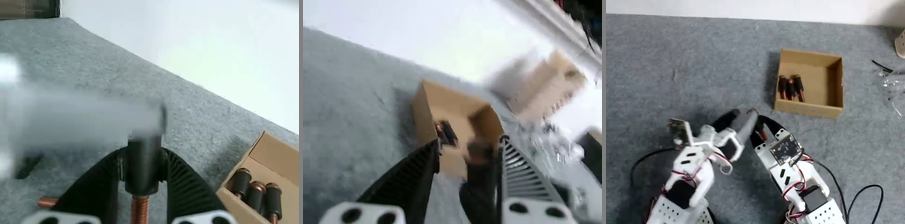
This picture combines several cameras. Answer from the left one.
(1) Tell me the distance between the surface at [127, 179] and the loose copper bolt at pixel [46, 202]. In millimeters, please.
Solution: ~127 mm
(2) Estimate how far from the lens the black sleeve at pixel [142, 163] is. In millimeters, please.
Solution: ~114 mm
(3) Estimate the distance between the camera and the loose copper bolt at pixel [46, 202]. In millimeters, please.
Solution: ~198 mm
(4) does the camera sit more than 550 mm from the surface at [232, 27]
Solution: No
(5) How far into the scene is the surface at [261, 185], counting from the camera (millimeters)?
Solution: ~261 mm
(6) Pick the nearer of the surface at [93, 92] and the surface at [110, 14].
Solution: The surface at [93, 92]
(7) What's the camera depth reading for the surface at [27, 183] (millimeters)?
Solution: ~214 mm
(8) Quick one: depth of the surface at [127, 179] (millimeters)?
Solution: ~117 mm
